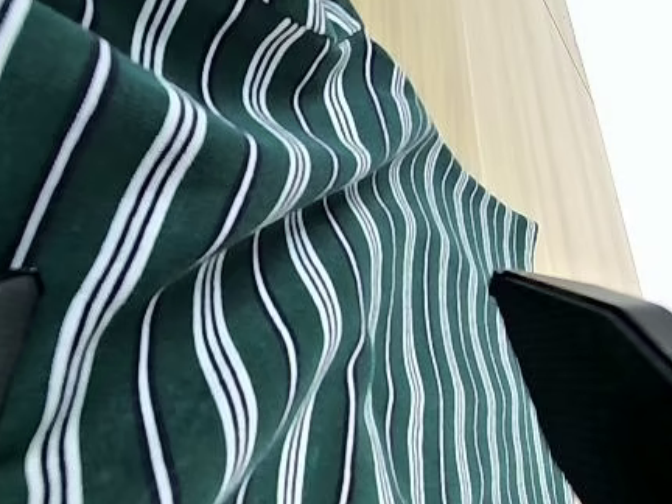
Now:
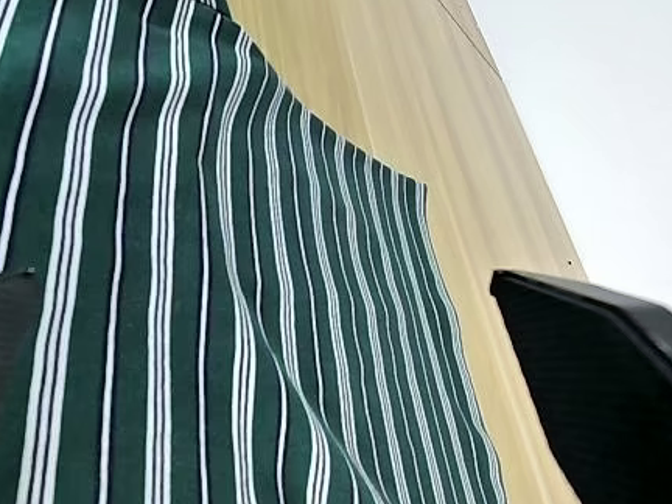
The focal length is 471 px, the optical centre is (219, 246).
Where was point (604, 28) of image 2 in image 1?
out of view
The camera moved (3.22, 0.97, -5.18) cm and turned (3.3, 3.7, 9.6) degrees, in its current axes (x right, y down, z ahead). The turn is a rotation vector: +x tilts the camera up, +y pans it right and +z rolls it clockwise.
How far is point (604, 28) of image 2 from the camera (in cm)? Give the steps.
Match in image 1: out of view, so can't triangulate
Depth by eye ~ 67.4 cm
